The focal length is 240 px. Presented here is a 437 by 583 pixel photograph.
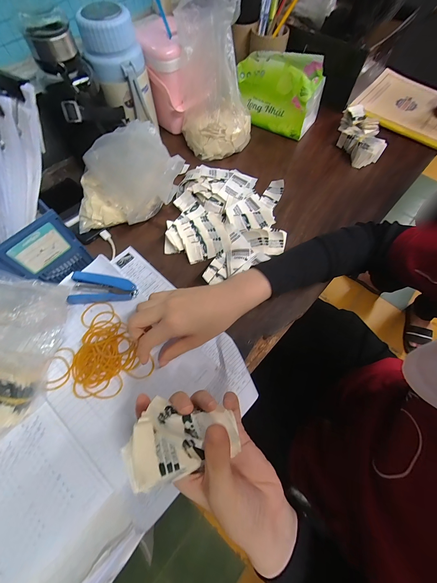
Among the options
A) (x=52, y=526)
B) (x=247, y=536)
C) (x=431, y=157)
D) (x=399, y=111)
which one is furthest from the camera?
(x=399, y=111)

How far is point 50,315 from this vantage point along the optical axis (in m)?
0.269

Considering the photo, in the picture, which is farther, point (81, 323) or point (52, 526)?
point (81, 323)

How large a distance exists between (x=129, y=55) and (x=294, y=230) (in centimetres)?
39.9

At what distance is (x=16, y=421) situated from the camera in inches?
10.44

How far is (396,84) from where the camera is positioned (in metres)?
0.625

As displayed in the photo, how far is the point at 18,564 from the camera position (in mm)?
235

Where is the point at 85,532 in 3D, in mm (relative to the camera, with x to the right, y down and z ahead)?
(-133, 241, 245)

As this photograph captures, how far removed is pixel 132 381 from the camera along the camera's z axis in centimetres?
31.0

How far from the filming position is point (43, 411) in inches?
11.29

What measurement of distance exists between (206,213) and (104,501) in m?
0.422

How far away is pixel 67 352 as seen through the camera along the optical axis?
0.318m

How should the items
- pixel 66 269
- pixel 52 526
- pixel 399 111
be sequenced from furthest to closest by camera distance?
pixel 399 111 → pixel 66 269 → pixel 52 526

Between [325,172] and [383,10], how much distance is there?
1.273ft

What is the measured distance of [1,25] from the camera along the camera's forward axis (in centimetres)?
36.0

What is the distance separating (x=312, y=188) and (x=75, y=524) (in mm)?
602

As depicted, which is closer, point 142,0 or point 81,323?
point 81,323

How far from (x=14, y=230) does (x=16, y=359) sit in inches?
6.13

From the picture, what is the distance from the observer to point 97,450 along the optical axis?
27.6cm

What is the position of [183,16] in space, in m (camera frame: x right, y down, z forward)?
(-0.057, -0.456, 0.406)

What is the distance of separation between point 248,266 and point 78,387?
286mm

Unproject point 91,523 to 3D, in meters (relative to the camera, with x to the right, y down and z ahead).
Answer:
(-0.128, 0.234, 0.247)

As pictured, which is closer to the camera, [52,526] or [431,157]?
[52,526]
